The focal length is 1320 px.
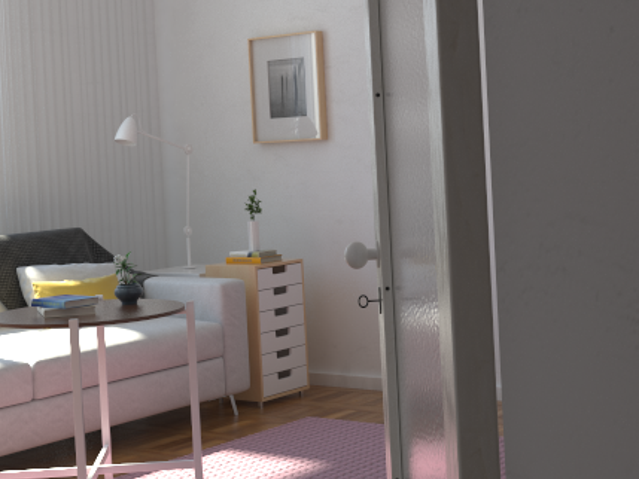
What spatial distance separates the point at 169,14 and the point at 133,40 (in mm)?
296

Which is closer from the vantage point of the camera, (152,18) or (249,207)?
(249,207)

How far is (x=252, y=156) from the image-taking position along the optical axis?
664 centimetres

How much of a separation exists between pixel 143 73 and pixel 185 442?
2.24 m

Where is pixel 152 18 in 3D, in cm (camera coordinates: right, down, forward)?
(-88, -117, 696)

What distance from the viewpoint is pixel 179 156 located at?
22.8 ft

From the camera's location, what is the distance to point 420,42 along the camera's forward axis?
76 centimetres

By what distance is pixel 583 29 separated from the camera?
0.59 meters

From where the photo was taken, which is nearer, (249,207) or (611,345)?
(611,345)

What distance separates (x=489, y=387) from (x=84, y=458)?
343 cm

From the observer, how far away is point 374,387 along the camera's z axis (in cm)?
628

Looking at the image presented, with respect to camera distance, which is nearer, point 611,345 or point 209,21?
point 611,345

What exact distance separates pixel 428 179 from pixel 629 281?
0.19 meters

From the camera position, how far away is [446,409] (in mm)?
670

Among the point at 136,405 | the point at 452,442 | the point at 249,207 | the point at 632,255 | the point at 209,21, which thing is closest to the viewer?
the point at 632,255

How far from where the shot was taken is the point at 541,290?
614 millimetres

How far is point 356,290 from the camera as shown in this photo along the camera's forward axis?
6321 millimetres

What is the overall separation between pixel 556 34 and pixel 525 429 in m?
0.18

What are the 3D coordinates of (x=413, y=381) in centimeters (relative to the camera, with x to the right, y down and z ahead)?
(6, 10, 91)

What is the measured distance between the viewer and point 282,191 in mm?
6544

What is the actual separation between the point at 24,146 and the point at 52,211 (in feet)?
1.14

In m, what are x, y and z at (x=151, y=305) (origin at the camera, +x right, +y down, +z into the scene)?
(-0.54, 0.21, 4.28)

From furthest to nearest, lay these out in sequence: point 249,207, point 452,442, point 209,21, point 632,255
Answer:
point 209,21 → point 249,207 → point 452,442 → point 632,255
